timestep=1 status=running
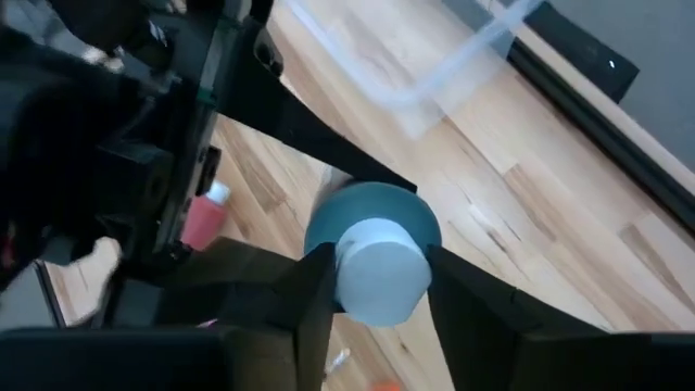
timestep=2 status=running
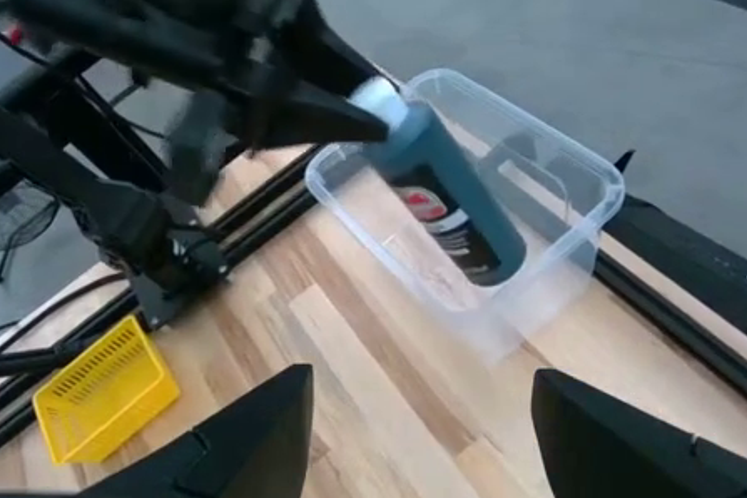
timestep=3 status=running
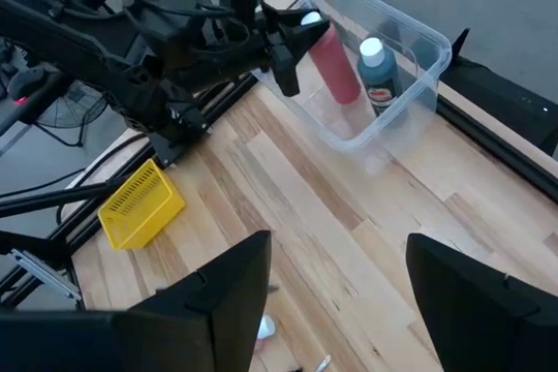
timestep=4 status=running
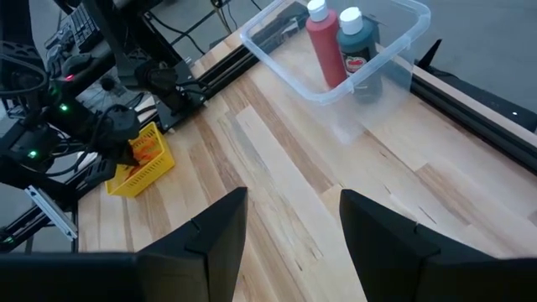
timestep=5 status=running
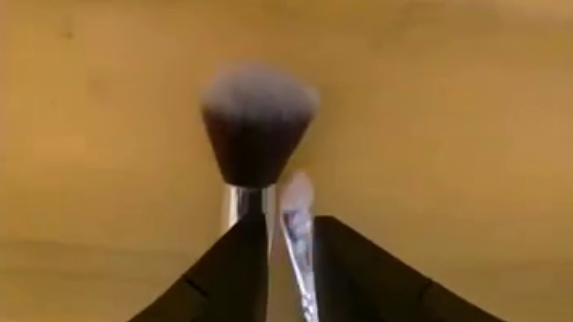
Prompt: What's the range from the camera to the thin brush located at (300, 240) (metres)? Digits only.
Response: 0.127

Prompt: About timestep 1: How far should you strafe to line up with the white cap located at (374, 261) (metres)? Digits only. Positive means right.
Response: -0.004

